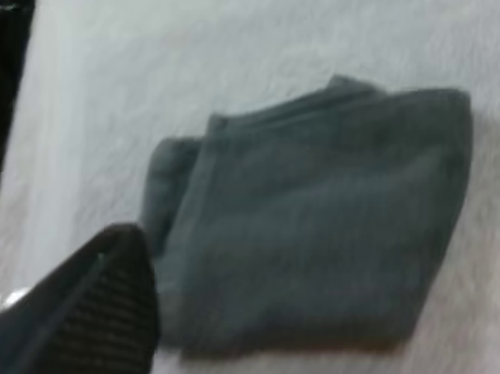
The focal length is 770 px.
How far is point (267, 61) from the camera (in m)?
0.50
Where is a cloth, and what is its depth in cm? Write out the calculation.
Pixel: (298, 225)
Edges: (142, 222), (459, 209)
Apparent span = sqrt((459 - 142)**2 + (222 - 209)**2) = 317 px
Actual span ~ 17.9 cm
Distance = focal length * actual span / apparent span = 770 * 17.9 / 317 = 43.5 cm
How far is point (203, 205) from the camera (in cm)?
43.7
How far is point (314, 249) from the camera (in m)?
0.40
